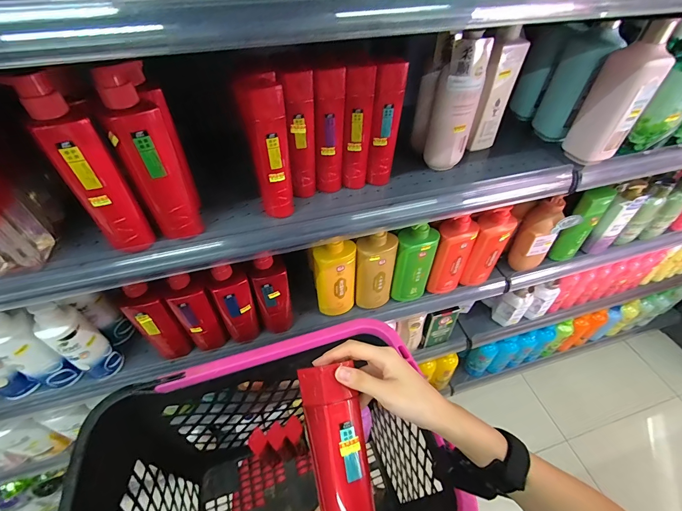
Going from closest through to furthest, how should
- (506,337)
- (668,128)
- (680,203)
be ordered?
(668,128) → (680,203) → (506,337)

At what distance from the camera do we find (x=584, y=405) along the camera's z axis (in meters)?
1.839

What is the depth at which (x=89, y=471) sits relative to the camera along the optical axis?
50.8 cm

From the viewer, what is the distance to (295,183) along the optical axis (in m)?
0.544

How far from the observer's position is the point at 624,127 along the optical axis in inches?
22.23

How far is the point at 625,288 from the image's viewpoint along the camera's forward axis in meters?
1.206

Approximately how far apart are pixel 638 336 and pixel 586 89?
1569mm

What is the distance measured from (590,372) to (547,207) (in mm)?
1499

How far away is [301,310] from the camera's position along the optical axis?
78.5 centimetres

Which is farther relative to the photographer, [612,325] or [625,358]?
[625,358]

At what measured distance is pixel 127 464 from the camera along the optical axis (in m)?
0.598

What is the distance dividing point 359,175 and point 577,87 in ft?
1.442

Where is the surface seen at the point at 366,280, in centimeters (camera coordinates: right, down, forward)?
(5.6, 5.5, 72.2)

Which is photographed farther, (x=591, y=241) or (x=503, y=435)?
(x=591, y=241)

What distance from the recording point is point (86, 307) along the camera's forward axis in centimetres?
63.5

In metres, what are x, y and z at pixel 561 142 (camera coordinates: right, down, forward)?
(0.442, -0.226, 0.656)

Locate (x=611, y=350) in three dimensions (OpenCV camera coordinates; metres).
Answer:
(1.305, 0.459, 1.581)

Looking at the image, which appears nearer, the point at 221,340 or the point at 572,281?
the point at 221,340

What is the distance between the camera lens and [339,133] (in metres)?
0.497

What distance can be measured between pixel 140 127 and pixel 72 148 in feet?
0.237

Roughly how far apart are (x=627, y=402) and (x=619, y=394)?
0.169 feet

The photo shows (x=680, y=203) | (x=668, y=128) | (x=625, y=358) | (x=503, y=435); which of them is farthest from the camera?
(x=625, y=358)

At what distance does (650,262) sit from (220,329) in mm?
1323
